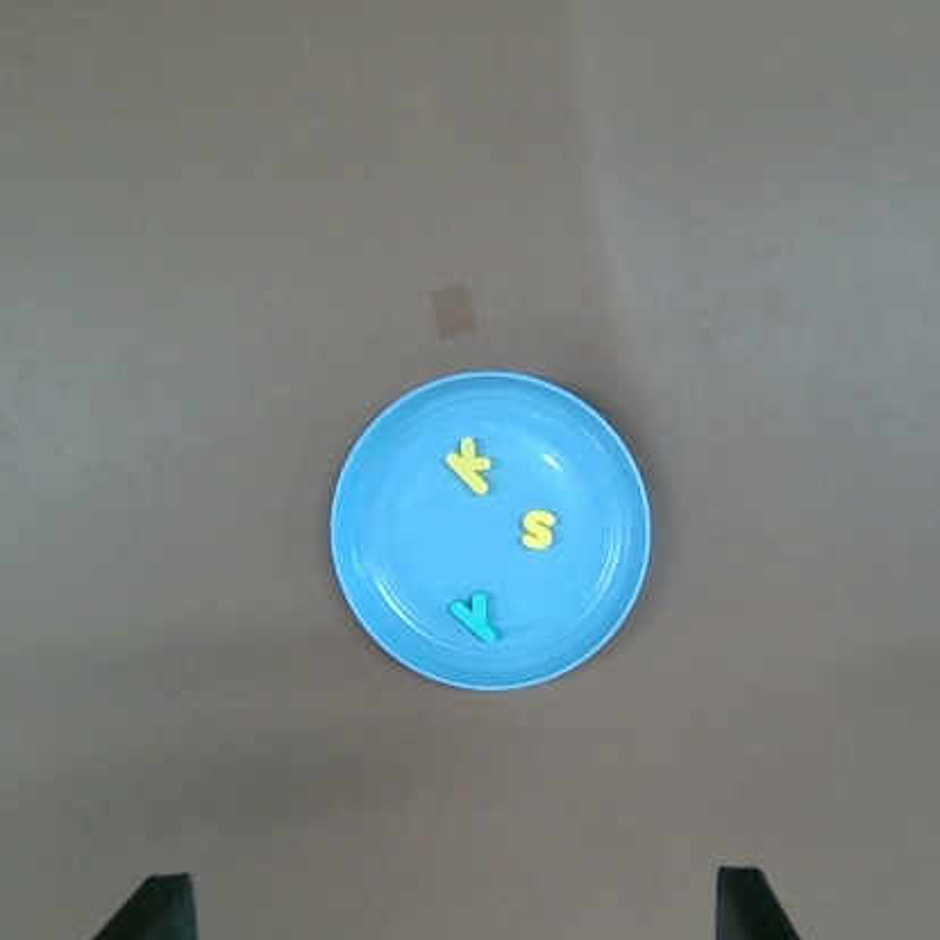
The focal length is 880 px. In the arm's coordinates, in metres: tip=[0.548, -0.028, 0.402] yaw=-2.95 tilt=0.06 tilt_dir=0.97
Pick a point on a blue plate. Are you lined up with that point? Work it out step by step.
Blue plate: pixel (496, 573)
Where the gripper would land: (525, 571)
Offset right in the picture ≈ -0.020 m
Offset up in the picture ≈ -0.001 m
Picture right, in the arm's axes = (cos(yaw), sin(yaw)) = (cos(-2.95), sin(-2.95)) = (-0.982, -0.190)
Picture up, in the arm's axes = (-sin(yaw), cos(yaw)) = (0.190, -0.982)
Move = offset right × picture right + offset up × picture up = -0.020 × (-0.982, -0.190) + (-0.001) × (0.190, -0.982) = (0.019, 0.005) m
Goal = tip + move = (0.548, -0.028) + (0.019, 0.005) = (0.567, -0.023) m
Length of the move = √(0.019² + 0.005²) = 0.01965 m
Lined up (within 0.02 m)? 0.01965 < 0.02, so yes
